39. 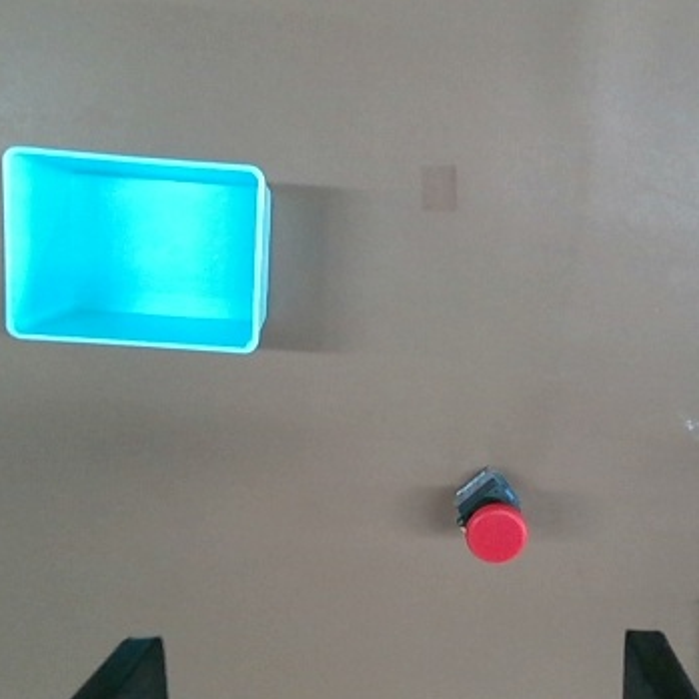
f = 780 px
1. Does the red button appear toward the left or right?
Right.
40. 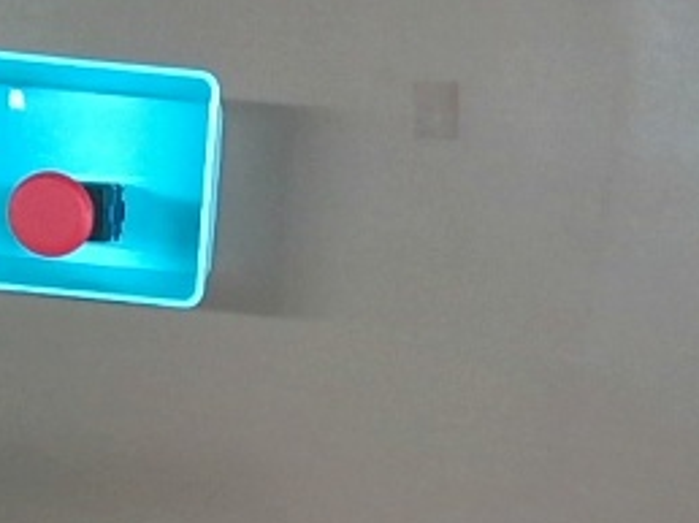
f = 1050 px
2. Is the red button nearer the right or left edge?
Left.
